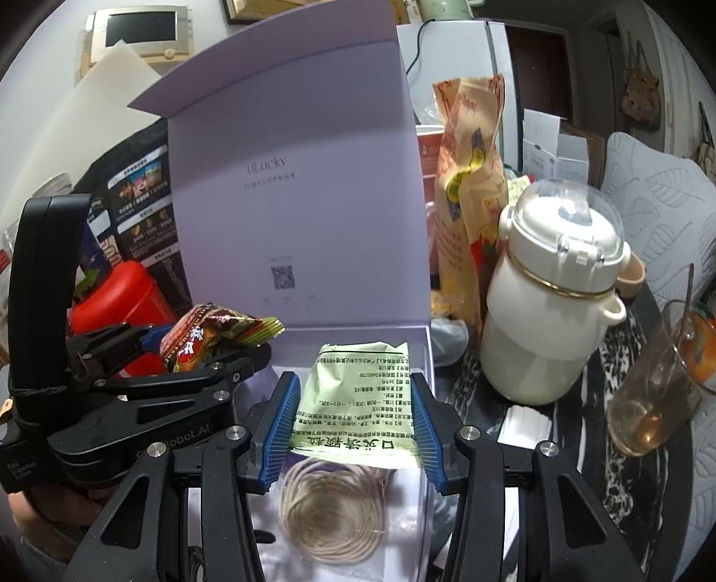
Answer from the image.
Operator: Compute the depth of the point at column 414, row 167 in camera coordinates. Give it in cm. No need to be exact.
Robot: 17 cm
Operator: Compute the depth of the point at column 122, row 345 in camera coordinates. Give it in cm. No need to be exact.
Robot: 12 cm
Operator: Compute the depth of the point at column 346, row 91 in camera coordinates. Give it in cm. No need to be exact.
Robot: 16 cm
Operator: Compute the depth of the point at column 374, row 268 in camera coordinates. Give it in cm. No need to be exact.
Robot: 20 cm
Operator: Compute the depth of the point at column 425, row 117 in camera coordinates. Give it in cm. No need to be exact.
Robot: 44 cm
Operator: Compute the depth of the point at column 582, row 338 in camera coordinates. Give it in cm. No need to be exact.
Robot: 12 cm
